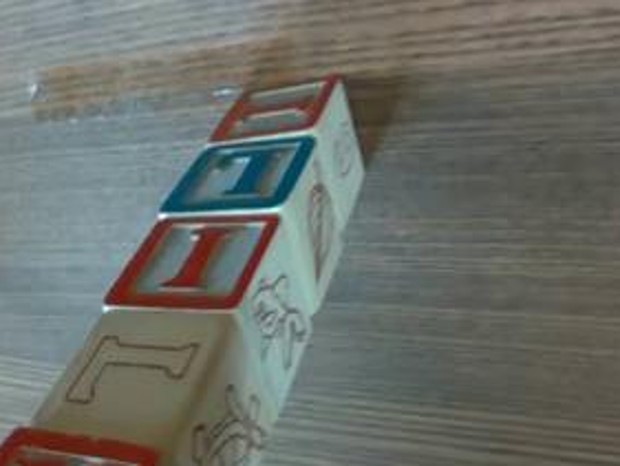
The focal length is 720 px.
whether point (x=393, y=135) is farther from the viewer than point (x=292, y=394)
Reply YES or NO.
NO
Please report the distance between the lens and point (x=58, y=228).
Its depth is about 25.5 cm.
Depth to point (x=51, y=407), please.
That's 11.3 cm.
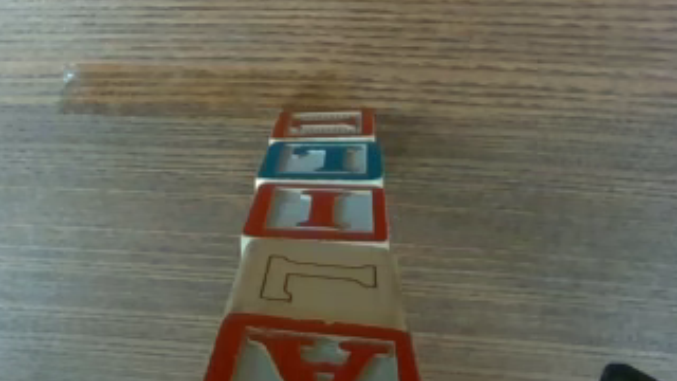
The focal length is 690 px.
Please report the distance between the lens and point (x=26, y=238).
Its depth is about 23.9 cm.
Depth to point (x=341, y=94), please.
That's 21.7 cm.
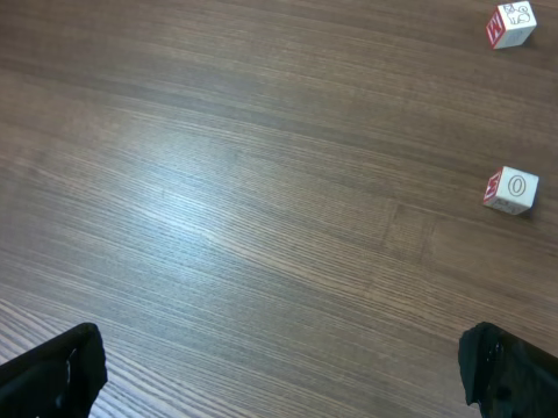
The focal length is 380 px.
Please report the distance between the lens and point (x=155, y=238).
Its depth is about 37.1 cm.
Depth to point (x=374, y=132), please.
That's 38.4 cm.
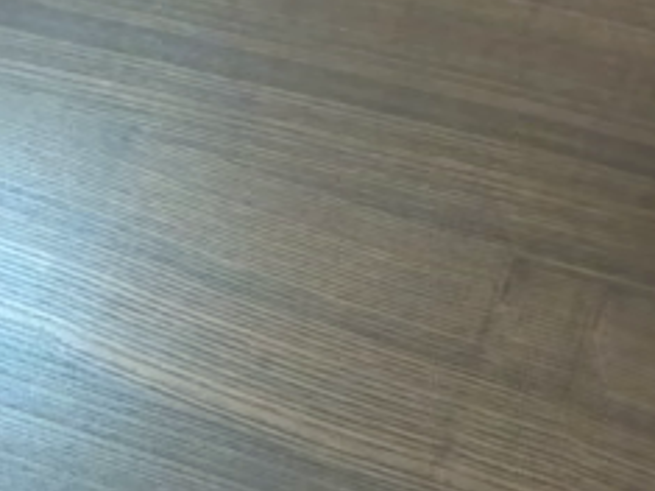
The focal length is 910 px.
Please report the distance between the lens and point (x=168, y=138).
Its depth is about 38.4 cm.
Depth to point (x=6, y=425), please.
That's 34.6 cm.
